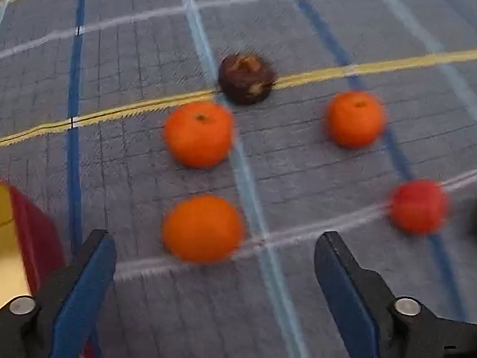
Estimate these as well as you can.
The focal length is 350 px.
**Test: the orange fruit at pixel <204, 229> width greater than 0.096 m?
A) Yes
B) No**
B

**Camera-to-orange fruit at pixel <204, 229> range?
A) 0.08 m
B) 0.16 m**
B

